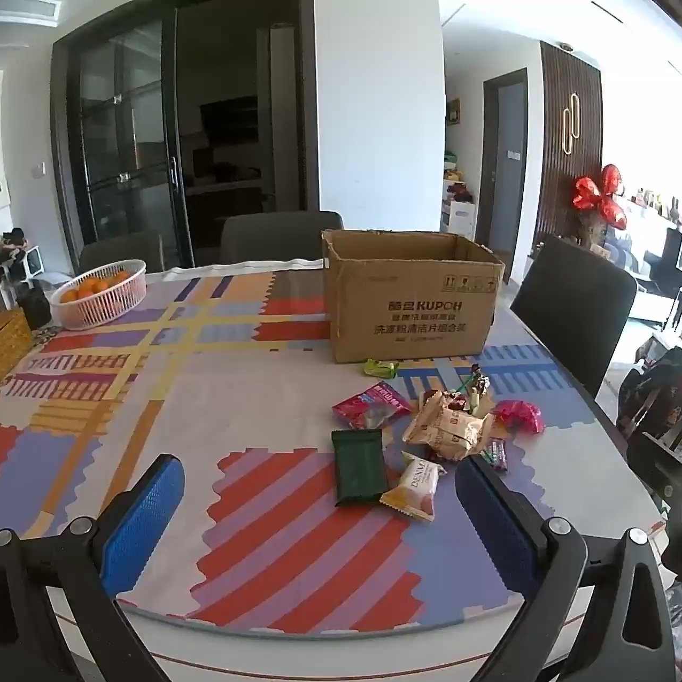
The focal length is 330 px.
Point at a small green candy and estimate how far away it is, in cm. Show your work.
Position in the image: (379, 366)
Endpoints: (362, 367), (397, 371)
Span in the image = sqrt((397 - 362)^2 + (371 - 367)^2) = 35 px
Actual span: about 4.6 cm
Distance = focal length * actual span / span in the image = 330 * 4.6 / 35 = 43.4 cm
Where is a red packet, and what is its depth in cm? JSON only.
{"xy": [371, 404], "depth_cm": 36.3}
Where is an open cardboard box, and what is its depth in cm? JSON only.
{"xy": [409, 299], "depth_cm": 39.5}
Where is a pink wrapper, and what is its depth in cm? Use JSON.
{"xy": [518, 416], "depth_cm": 32.7}
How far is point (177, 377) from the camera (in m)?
0.437
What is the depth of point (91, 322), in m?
0.574
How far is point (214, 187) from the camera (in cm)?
306.4
